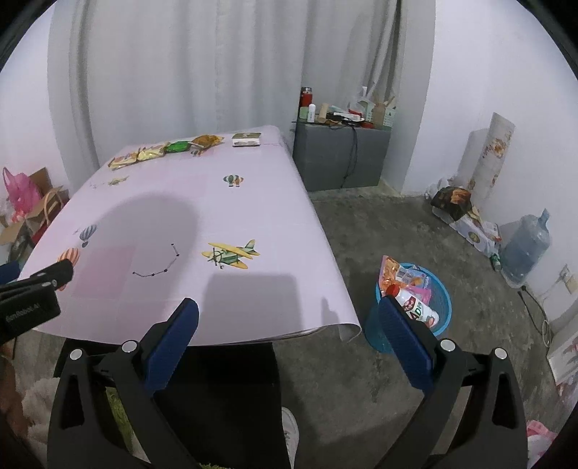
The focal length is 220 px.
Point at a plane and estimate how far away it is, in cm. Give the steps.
Pixel: (227, 254)
Opposite edges: (206, 257), (259, 253)
Size in the image = √((259 − 206)² + (257 − 253)²) = 53 px
Actual size ≈ 6.5 cm
Depth = focal length × actual size ÷ size in the image = 220 × 6.5 ÷ 53 = 27.0 cm
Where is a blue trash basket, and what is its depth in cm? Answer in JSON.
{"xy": [440, 303], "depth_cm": 53.1}
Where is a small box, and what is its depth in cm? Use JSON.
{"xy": [239, 139], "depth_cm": 53.4}
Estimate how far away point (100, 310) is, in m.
0.184
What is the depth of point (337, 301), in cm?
22.2
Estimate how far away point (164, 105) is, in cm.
86.4
